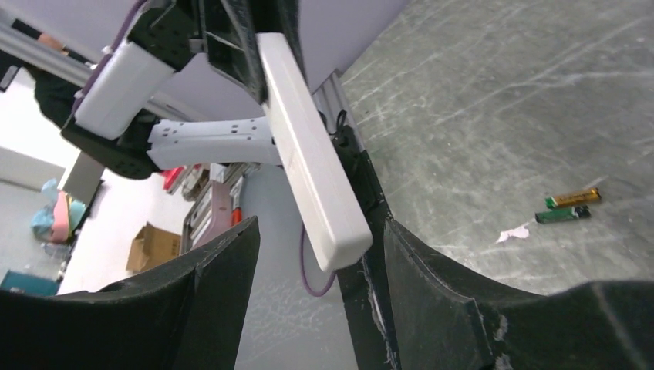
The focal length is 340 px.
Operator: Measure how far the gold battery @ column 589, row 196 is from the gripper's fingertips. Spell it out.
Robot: Eleven inches.
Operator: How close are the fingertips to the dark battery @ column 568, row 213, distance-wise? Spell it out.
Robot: Eleven inches.
